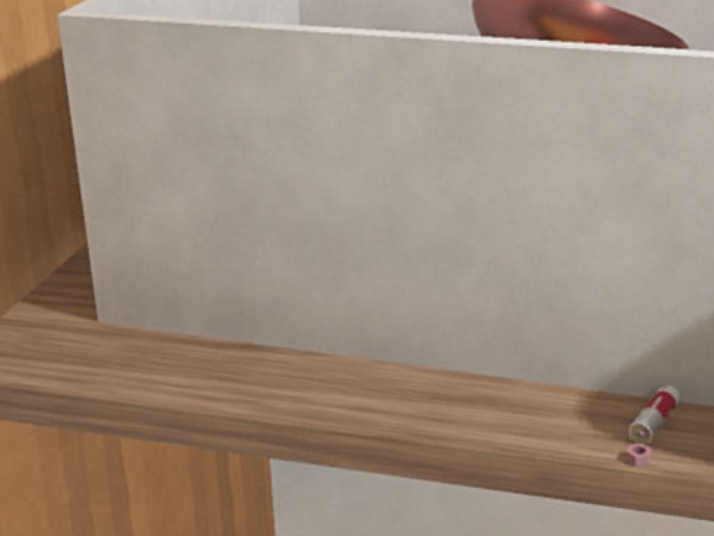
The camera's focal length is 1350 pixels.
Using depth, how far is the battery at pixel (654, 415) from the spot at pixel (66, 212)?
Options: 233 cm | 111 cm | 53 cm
53 cm
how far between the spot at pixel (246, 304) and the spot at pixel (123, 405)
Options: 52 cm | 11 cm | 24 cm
11 cm
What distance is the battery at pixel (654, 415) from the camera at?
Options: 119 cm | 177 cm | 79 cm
79 cm
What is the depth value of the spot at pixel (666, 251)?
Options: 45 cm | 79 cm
79 cm
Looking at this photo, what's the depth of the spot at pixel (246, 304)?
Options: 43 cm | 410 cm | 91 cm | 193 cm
91 cm
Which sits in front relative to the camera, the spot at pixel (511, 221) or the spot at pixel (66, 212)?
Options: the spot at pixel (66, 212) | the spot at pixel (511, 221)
the spot at pixel (511, 221)
